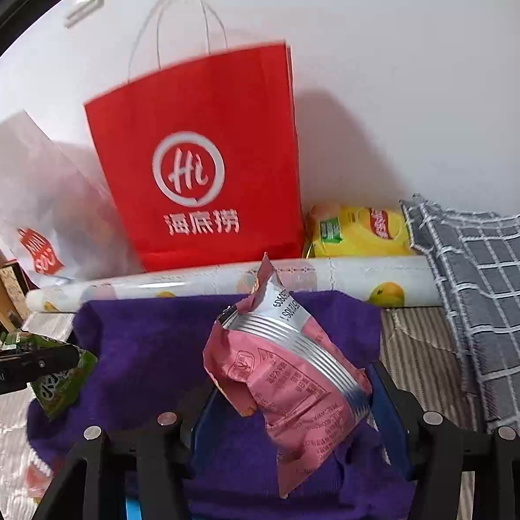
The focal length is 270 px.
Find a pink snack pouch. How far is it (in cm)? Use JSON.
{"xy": [290, 378], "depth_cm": 9.2}
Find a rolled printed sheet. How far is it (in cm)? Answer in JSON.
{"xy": [347, 273], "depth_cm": 28.0}
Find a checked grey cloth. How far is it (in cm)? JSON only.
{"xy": [500, 299], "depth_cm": 24.1}
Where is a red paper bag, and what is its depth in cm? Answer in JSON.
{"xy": [198, 168], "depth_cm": 23.7}
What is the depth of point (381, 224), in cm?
35.0
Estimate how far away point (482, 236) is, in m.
0.29
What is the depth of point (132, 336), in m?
0.28
